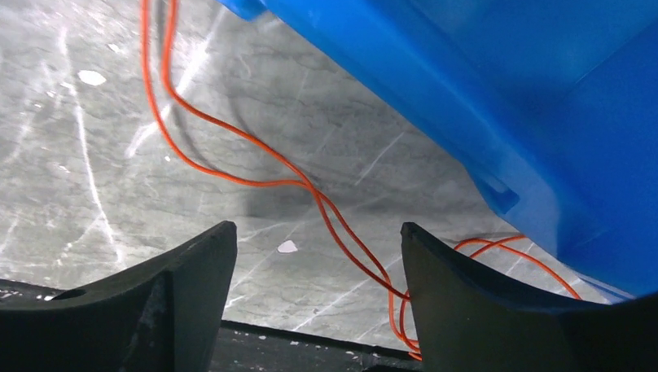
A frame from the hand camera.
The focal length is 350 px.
Judging by eye, the blue plastic bin at [500, 111] is 3.0 inches from the camera.
From the camera's viewpoint, the farther of point [596, 52] and point [155, 339] is point [596, 52].
Point [477, 164] appears at a camera distance of 3.1 inches.
Given point [476, 132] and point [88, 80], the farther one from the lens is point [88, 80].
Looking through the camera, point [179, 181] is about 5.9 inches away.
The camera sees point [180, 94] at a depth of 5.0 inches.
